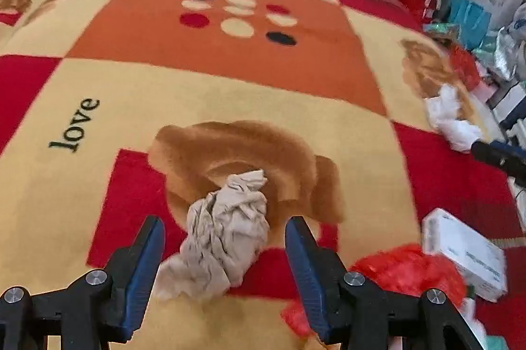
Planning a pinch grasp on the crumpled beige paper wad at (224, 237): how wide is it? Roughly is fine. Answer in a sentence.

The physical width of the crumpled beige paper wad at (224, 237) comes out to 0.04 meters.

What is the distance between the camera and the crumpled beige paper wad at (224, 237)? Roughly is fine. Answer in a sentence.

The camera sees the crumpled beige paper wad at (224, 237) at a depth of 0.15 meters.

